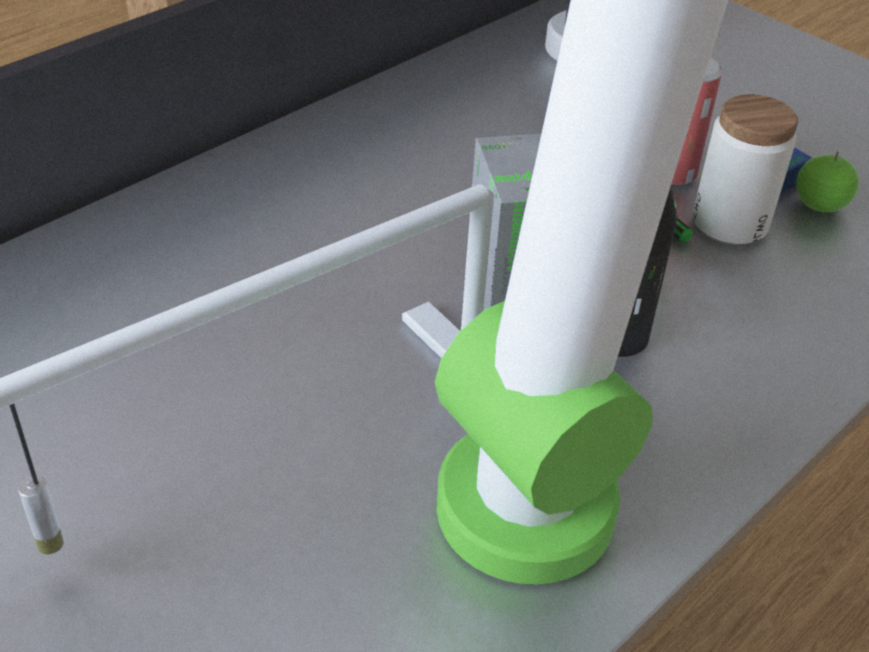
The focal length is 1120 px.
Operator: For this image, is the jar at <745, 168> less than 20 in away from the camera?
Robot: Nope
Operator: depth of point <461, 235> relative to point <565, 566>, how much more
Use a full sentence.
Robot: Behind point <565, 566>, at a greater camera distance, sits point <461, 235>, by 12.4 in.
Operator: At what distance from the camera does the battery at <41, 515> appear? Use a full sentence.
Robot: The estimated depth of the battery at <41, 515> from the camera is 30.0 in.
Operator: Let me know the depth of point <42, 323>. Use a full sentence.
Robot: The depth at point <42, 323> is 39.7 in.
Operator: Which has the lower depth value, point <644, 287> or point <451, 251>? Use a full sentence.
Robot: Of point <644, 287> and point <451, 251>, nearest the camera position is point <644, 287>.
